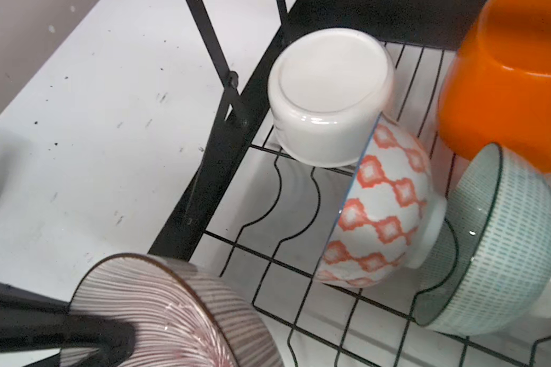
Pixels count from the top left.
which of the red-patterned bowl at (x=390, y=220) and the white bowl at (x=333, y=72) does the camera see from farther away When the red-patterned bowl at (x=390, y=220) and the white bowl at (x=333, y=72) are compared by camera distance, the farther is the white bowl.
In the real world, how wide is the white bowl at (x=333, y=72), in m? Edge to edge, the white bowl at (x=333, y=72) spans 0.095 m.
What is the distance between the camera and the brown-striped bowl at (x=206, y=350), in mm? The z-distance from the camera to the brown-striped bowl at (x=206, y=350) is 163 mm.
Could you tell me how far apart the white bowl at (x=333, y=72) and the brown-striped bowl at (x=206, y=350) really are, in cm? Going straight from the white bowl at (x=333, y=72) to the brown-striped bowl at (x=206, y=350) covers 22.1 cm.
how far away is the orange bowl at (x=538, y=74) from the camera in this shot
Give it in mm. The camera sees the orange bowl at (x=538, y=74) at a depth of 215 mm.
